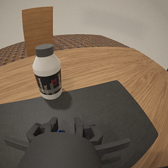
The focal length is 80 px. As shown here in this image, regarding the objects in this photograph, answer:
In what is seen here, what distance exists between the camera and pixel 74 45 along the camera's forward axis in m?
2.412

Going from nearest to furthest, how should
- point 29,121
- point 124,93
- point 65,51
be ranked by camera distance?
point 29,121 < point 124,93 < point 65,51

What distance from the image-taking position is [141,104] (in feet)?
0.603

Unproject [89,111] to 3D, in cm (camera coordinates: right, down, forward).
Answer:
(1.2, 5.4, 15.4)

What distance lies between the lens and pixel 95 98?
0.593ft

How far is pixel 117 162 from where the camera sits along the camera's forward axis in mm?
84

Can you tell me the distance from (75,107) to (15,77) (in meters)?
0.209

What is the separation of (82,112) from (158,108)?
23.4 cm

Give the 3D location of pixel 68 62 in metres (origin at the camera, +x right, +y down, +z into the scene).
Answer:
(-0.055, -0.078, 0.287)

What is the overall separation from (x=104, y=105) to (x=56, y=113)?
0.097m

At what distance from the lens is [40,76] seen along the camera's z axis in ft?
0.392

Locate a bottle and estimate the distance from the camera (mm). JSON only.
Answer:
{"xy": [47, 71], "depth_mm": 117}

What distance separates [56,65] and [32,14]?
5.095 ft

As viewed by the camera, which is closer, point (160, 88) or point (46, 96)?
point (46, 96)

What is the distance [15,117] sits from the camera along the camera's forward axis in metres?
0.113

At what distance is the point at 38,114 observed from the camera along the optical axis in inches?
5.15

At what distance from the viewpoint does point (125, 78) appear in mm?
257
